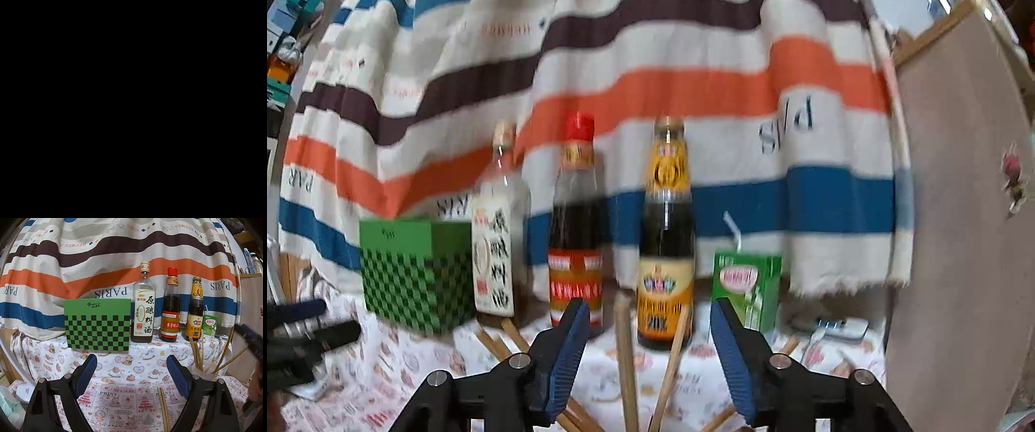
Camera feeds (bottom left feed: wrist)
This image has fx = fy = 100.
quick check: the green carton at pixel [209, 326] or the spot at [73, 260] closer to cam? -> The spot at [73, 260]
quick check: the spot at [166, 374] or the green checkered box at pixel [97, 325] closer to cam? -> The green checkered box at pixel [97, 325]
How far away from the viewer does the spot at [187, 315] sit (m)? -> 0.34m
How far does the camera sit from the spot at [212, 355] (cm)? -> 33cm
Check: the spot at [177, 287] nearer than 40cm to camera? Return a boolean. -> True
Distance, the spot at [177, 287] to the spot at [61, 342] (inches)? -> 17in
